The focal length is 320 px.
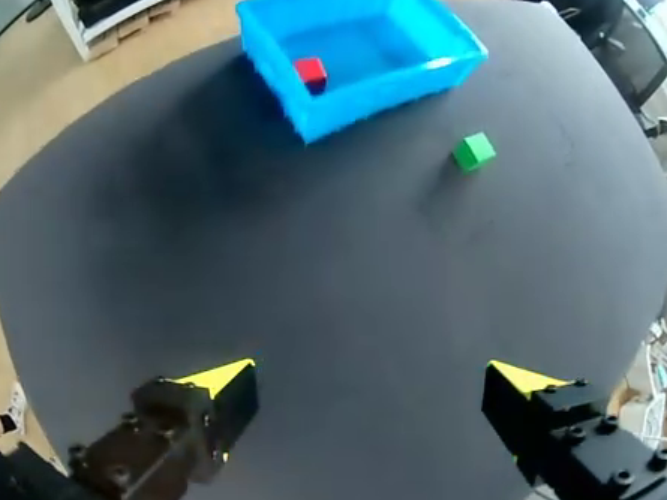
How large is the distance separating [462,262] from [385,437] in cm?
18.3

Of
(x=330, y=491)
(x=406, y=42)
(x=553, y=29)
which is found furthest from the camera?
(x=553, y=29)

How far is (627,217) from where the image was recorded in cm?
35.1

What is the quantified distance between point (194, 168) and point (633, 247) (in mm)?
628

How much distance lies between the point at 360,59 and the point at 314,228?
0.212m

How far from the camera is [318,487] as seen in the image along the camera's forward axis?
8.93 inches

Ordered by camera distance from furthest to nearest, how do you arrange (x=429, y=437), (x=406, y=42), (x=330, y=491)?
(x=406, y=42) → (x=429, y=437) → (x=330, y=491)

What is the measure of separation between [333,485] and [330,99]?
0.333 m

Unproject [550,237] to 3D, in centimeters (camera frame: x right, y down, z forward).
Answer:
(25.8, -1.6, 31.2)

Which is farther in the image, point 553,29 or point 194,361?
point 553,29

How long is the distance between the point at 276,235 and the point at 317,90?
0.154 meters

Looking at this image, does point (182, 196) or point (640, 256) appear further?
point (640, 256)

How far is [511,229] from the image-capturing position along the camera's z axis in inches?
12.00

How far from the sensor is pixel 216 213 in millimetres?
268

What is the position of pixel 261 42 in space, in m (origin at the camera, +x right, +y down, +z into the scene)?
(-0.070, -0.186, 0.236)

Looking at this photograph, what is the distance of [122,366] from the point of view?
226 millimetres

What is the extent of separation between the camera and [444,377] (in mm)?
264

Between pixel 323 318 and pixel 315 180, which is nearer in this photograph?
pixel 323 318

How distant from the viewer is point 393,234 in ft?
0.929

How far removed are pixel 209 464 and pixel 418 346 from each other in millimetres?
226

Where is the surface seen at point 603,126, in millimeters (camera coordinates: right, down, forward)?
(489, -234, 389)

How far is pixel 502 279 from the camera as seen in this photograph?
0.957 ft

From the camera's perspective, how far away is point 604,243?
329mm
